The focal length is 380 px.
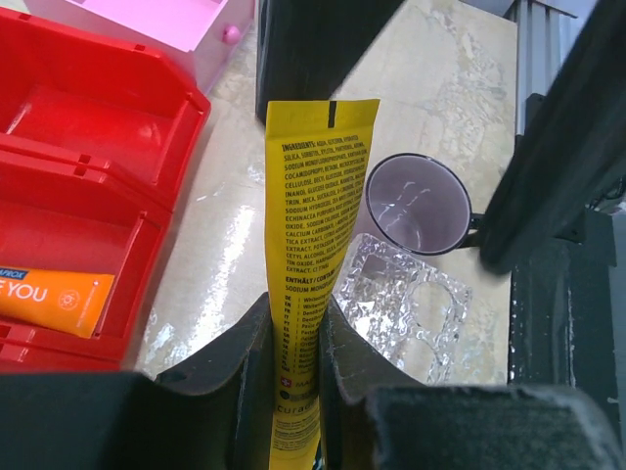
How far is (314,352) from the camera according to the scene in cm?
11.1

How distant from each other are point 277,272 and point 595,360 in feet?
1.347

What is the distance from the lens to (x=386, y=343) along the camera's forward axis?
0.267 metres

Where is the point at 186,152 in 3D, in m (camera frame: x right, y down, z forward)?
(-0.117, -0.075, 0.335)

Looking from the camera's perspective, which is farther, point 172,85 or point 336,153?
point 172,85

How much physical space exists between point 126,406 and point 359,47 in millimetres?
98

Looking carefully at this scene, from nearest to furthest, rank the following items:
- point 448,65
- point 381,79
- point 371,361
point 371,361, point 381,79, point 448,65

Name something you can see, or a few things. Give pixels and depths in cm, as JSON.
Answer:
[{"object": "yellow tube", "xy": [311, 211], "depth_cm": 9.7}]

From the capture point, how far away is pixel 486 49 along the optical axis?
0.524m

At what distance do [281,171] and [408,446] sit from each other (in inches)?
2.71

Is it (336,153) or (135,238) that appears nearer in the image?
(336,153)

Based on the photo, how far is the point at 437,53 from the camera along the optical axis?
1.638ft

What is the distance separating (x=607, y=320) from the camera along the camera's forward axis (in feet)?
1.290

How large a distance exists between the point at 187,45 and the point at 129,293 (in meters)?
0.285

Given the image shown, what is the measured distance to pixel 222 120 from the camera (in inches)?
15.50

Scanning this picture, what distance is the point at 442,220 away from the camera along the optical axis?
0.331 metres

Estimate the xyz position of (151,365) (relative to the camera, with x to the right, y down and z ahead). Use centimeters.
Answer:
(-13.3, 10.1, 30.0)

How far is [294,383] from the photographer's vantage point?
114 millimetres
